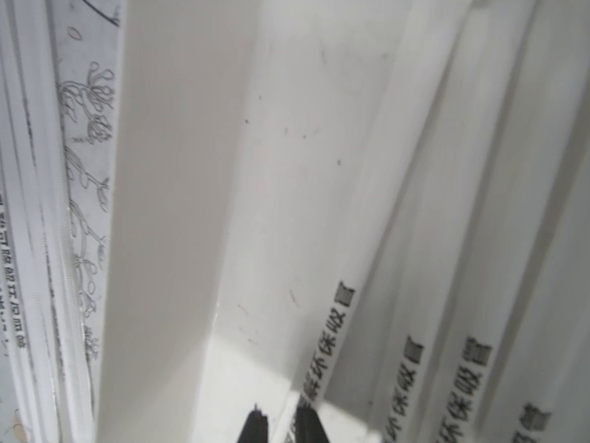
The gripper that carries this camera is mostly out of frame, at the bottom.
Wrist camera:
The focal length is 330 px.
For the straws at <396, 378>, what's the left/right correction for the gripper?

1.3 inches to the right

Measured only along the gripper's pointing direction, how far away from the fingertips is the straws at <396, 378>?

~0.3 inches

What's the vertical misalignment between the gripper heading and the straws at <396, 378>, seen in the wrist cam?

0.4 inches up

